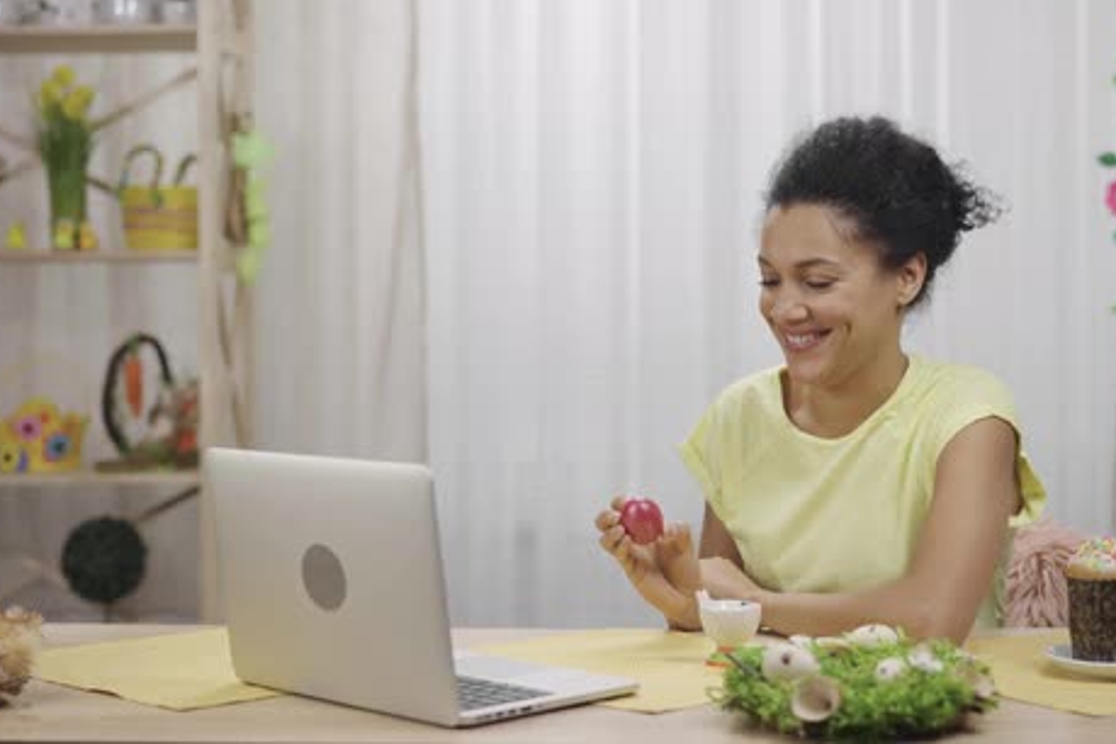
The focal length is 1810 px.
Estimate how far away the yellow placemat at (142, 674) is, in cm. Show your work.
Endpoints: (37, 660), (276, 693)
Actual size ≈ 25.7 cm
Size in the image = √((276 − 37)² + (693 − 660)²) = 241 px
Distance from the camera = focal length × actual size / size in the image = 1810 × 25.7 / 241 = 193.0 cm
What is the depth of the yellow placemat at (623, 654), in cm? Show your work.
Endpoints: (483, 649), (714, 651)
Actual size ≈ 25.2 cm
Size in the image = √((714 − 483)² + (651 − 649)²) = 231 px
Distance from the camera = focal length × actual size / size in the image = 1810 × 25.2 / 231 = 197.5 cm
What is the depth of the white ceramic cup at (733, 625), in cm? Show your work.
Endpoints: (699, 620), (761, 620)
Actual size ≈ 6.5 cm
Size in the image = 761 − 699 = 62 px
Distance from the camera = focal length × actual size / size in the image = 1810 × 6.5 / 62 = 189.8 cm
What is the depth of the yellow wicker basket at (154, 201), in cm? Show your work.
Endpoints: (151, 144), (151, 252)
Actual size ≈ 22.9 cm
Size in the image = 252 − 144 = 108 px
Distance from the camera = focal length × actual size / size in the image = 1810 × 22.9 / 108 = 383.8 cm
